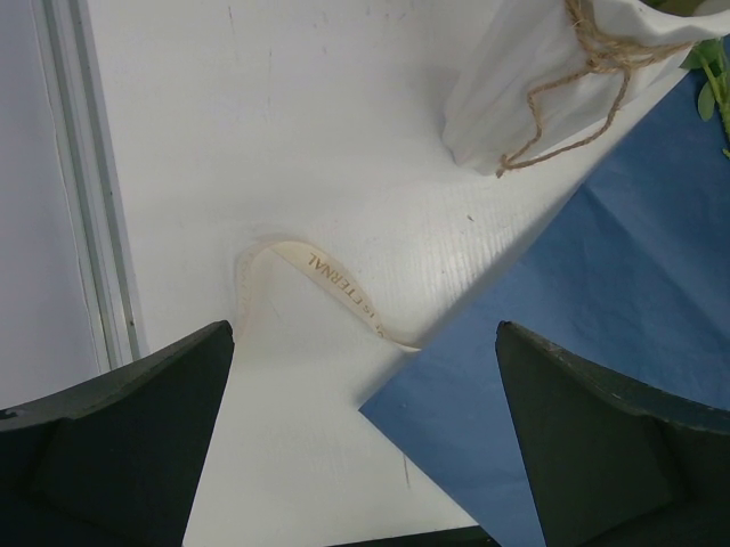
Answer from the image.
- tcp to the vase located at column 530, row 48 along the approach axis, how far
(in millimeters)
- About 113 millimeters, forward only.
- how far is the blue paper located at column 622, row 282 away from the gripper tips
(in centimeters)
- It measures 31.4 centimeters.
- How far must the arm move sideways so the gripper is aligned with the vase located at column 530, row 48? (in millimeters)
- Approximately 71 millimeters right.
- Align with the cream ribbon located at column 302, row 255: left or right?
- I'm going with left.
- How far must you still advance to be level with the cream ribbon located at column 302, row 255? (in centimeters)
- Around 17.4 centimeters forward.
